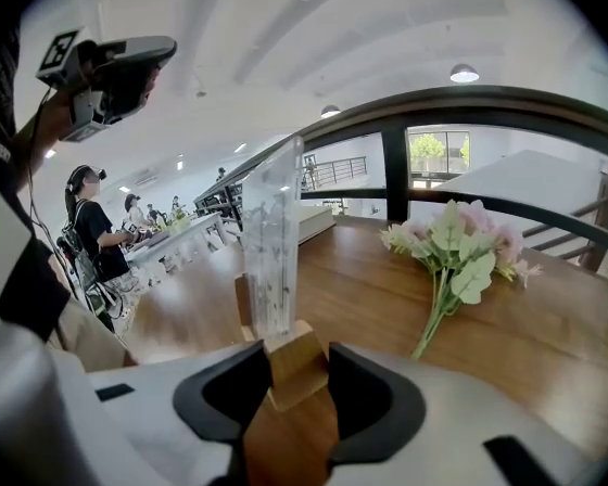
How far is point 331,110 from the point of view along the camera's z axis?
3.379 metres

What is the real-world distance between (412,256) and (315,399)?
227mm

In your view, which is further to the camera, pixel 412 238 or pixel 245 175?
pixel 245 175

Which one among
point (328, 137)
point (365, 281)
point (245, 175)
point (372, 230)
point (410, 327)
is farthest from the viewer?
point (245, 175)

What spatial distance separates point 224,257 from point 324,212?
0.295 m

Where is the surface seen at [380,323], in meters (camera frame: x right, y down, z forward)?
(0.076, 0.079, 0.142)

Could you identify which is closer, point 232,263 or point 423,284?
point 423,284

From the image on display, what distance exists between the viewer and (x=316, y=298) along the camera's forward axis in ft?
0.656

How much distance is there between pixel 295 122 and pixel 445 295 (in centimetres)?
574.1

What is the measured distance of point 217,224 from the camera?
1.377m

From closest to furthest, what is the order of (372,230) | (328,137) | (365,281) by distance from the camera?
(365,281) < (372,230) < (328,137)

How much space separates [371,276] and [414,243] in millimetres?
75

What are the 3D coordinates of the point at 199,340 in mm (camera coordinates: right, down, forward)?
(-144, 130, 179)

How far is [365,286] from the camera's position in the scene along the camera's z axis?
195 mm

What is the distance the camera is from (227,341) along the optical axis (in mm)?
172

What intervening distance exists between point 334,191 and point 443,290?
0.476 meters

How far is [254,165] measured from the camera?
804mm

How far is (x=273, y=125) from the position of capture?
4190mm

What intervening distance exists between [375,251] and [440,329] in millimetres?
166

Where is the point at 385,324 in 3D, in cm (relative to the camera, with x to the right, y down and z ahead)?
(8.1, 7.9, 13.9)

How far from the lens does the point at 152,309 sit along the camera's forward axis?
0.270 m

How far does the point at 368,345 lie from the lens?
0.126 meters

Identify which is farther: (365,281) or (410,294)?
(365,281)
